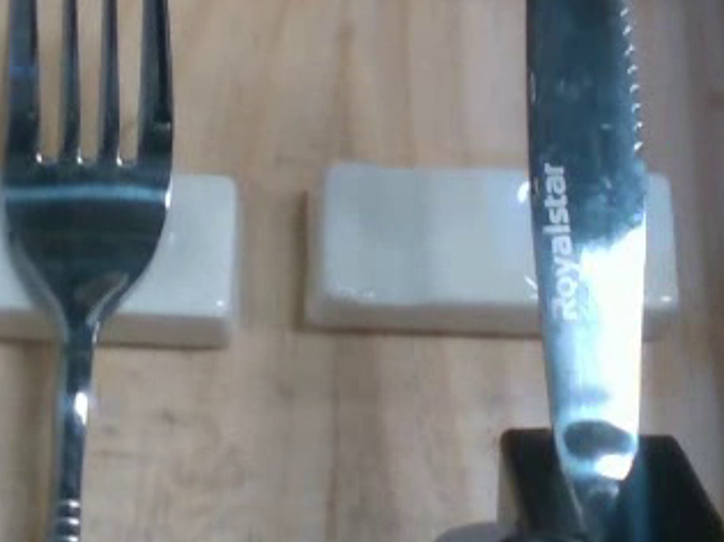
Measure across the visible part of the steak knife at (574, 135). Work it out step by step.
True size: about 1.4 cm
Endpoints: (530, 137), (640, 133)
Apparent size = sqrt((640 - 530)^2 + (137 - 133)^2) = 110 px
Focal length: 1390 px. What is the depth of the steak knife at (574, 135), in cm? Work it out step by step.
Depth = focal length * true size / apparent size = 1390 * 1.4 / 110 = 17.7 cm
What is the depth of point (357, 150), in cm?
30.4
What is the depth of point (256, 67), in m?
0.309
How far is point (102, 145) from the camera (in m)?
0.274
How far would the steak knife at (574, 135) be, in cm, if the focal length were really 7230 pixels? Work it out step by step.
Depth = focal length * true size / apparent size = 7230 * 1.4 / 110 = 92.0 cm
